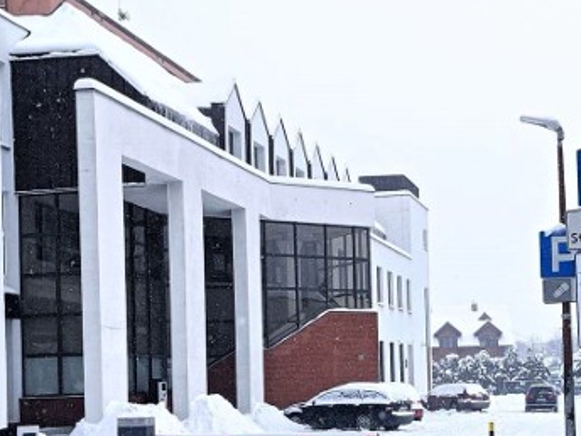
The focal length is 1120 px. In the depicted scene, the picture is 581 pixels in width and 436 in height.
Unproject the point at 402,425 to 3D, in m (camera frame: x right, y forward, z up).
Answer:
(3.33, 32.92, -6.17)

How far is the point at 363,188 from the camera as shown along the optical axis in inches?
1659

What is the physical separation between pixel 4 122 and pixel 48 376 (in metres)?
6.98

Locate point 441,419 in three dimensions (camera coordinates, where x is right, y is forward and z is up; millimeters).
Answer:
(5377, 39354, -7216)

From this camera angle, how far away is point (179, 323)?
3082 centimetres

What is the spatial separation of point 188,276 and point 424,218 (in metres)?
31.1

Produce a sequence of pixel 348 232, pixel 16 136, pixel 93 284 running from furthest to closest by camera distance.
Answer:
1. pixel 348 232
2. pixel 16 136
3. pixel 93 284

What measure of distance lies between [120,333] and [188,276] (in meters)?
4.01

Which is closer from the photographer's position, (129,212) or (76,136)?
(76,136)

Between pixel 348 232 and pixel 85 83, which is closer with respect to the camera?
pixel 85 83

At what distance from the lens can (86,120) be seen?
86.3 feet

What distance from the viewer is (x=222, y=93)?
132ft

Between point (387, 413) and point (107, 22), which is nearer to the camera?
point (387, 413)

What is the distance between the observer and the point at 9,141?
30.7 metres

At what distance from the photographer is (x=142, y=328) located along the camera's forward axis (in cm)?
3448

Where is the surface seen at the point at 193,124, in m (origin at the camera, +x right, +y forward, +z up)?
(-3.06, 36.89, 2.98)

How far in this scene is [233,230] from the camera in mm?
36038

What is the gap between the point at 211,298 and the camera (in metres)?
38.4

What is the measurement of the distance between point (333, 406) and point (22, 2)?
1877 cm

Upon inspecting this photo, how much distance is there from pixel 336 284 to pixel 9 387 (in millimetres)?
13237

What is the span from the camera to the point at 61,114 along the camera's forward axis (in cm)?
3062

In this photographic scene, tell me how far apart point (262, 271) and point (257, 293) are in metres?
1.93

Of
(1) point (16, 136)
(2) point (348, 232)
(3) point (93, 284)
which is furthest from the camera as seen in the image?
(2) point (348, 232)
